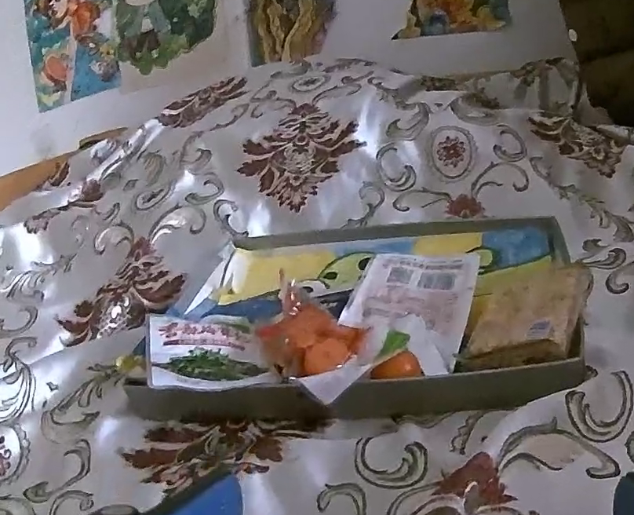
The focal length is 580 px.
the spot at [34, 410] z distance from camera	18.3 in
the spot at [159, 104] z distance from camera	50.3 in
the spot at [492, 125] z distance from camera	28.7 in
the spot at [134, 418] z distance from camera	18.2 in
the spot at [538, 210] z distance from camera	24.7 in
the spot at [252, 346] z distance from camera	19.4 in
